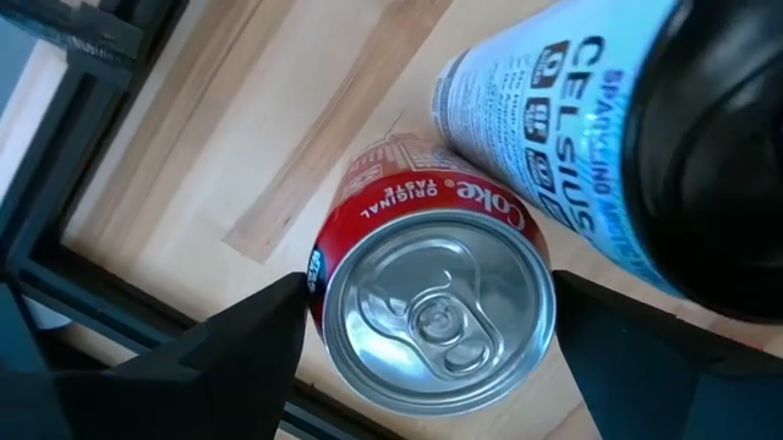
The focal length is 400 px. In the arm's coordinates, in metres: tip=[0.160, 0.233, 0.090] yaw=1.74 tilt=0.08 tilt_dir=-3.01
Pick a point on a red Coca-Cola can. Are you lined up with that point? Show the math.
Red Coca-Cola can: pixel (427, 287)
Spot straight below the gripper: (430, 292)
Offset right in the picture: about -0.003 m
Offset up in the picture: about 0.010 m
Picture right, in the arm's axes = (cos(yaw), sin(yaw)) = (cos(1.74), sin(1.74)) = (-0.168, 0.986)
Picture up, in the arm's axes = (-sin(yaw), cos(yaw)) = (-0.986, -0.168)
Move = offset right * picture right + offset up * picture up = -0.003 * (-0.168, 0.986) + 0.010 * (-0.986, -0.168) = (-0.009, -0.005) m
Goal = tip + move = (0.160, 0.233) + (-0.009, -0.005) = (0.151, 0.228) m
Length of the move = sqrt((-0.009)^2 + (-0.005)^2) = 0.010 m
Lined up (within 0.02 m)? 0.010 < 0.02, so yes
